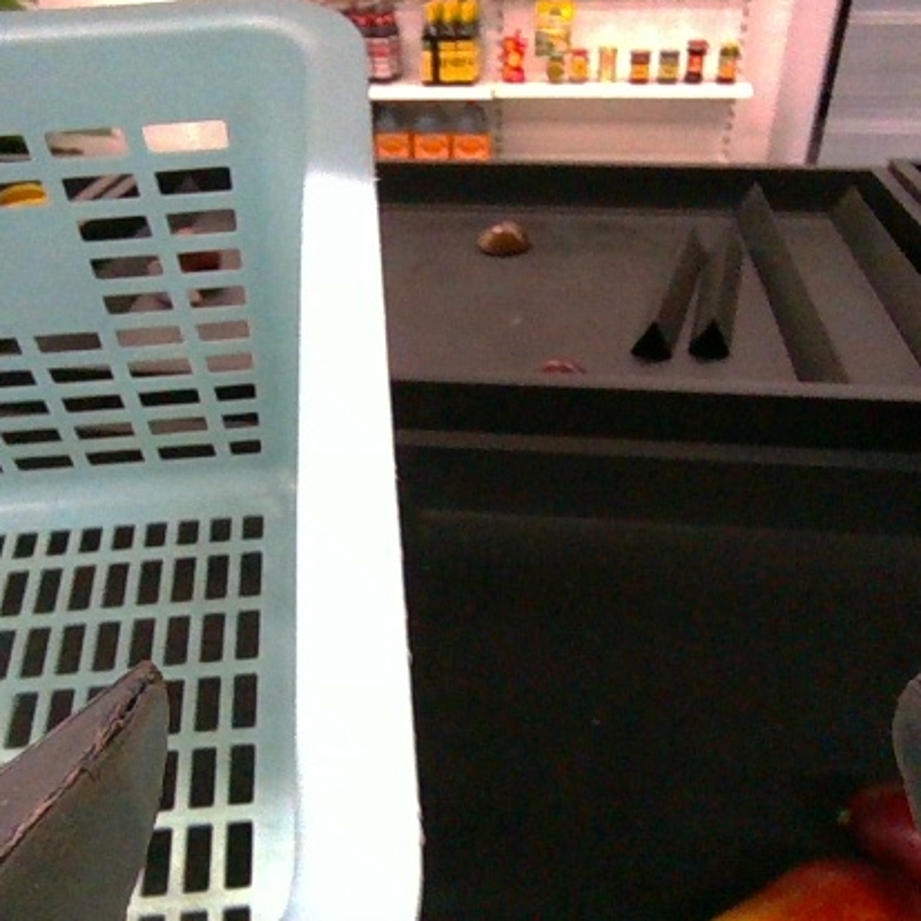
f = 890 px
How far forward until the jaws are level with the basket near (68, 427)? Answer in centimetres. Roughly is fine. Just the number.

25

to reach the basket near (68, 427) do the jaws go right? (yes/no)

no

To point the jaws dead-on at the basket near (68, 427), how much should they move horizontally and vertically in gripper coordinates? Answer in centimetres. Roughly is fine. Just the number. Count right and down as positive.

[-17, 8]

